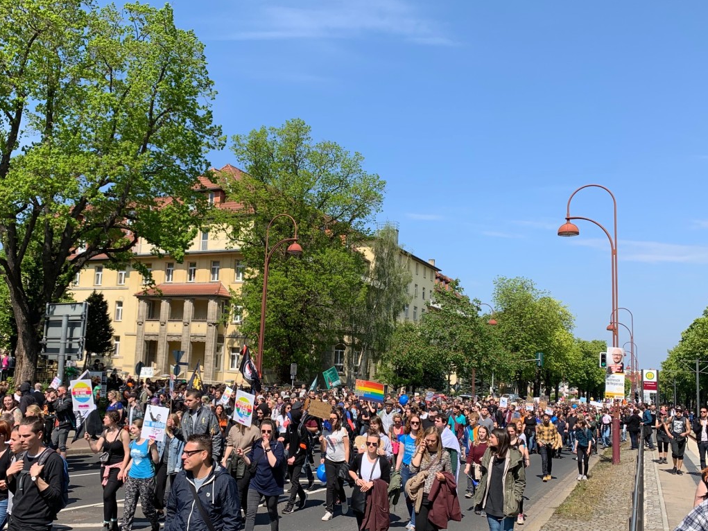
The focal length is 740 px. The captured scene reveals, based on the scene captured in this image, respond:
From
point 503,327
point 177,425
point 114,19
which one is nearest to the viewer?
point 177,425

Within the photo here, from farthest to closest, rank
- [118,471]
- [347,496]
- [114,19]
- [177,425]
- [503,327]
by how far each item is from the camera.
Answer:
[503,327]
[114,19]
[347,496]
[177,425]
[118,471]

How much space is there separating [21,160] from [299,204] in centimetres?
2568

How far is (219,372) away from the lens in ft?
201

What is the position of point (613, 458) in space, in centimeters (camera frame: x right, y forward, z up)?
(844, 2434, -630)

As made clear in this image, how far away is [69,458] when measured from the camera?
1872cm

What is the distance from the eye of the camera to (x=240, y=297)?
50.4 m

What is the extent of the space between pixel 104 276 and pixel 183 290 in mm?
11490

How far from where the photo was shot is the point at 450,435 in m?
12.2

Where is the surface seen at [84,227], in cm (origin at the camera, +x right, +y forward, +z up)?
(-1002, 2719, 144)

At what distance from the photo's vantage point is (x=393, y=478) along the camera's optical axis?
9.50 m

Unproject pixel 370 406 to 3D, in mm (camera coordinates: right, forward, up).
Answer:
(544, 24307, -4653)

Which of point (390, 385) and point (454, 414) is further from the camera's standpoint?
point (390, 385)

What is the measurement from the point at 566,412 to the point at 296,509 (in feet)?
64.1

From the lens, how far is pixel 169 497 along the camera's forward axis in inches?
214

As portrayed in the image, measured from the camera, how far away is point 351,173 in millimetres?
50942

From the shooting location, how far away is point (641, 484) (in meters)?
10.0

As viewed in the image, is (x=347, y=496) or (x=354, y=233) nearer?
(x=347, y=496)

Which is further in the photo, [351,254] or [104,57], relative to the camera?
[351,254]

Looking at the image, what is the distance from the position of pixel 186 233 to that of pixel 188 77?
595 cm

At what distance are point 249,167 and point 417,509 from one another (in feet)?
139

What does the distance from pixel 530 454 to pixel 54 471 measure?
2177 cm

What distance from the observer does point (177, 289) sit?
64.3 m
